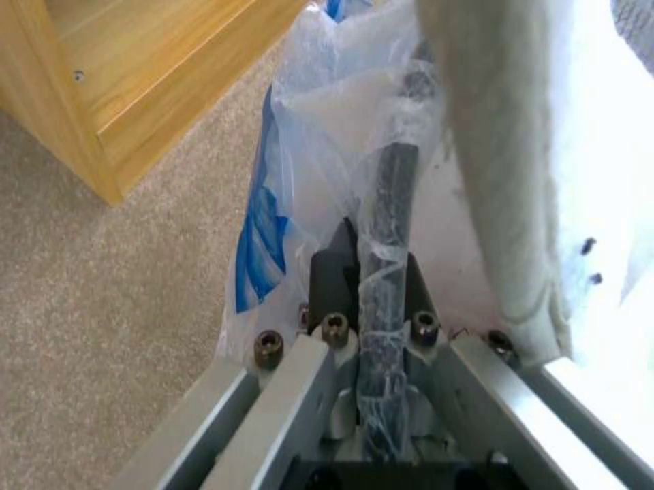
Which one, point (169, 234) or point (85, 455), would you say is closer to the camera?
point (85, 455)

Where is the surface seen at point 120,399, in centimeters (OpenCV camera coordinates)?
(-22.3, 12.5, 35.8)

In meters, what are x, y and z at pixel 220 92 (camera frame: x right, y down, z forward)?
(-0.173, -0.191, 0.544)

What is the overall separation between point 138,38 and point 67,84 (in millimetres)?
151

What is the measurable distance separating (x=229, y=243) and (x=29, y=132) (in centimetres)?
30.0

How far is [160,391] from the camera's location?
0.368 metres

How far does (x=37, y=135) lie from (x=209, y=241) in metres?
0.253

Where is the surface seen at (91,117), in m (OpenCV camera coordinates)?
(-0.257, -0.106, 0.360)

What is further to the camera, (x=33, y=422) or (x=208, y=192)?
(x=208, y=192)

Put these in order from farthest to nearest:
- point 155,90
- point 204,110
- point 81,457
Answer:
point 204,110
point 155,90
point 81,457

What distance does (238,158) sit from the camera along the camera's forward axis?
510 millimetres

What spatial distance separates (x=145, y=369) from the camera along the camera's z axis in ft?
1.225

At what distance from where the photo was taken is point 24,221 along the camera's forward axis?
40.8cm

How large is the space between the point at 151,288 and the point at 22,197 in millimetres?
192

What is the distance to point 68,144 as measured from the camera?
0.394 meters

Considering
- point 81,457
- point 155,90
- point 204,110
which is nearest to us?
point 81,457

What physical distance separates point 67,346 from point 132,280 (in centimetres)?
8.3

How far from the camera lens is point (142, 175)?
458 millimetres

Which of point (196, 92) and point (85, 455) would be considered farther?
point (196, 92)

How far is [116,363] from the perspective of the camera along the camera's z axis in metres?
0.370

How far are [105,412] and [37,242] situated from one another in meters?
0.188

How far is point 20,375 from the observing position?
34.6 cm

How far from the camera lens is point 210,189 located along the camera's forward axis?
18.87 inches
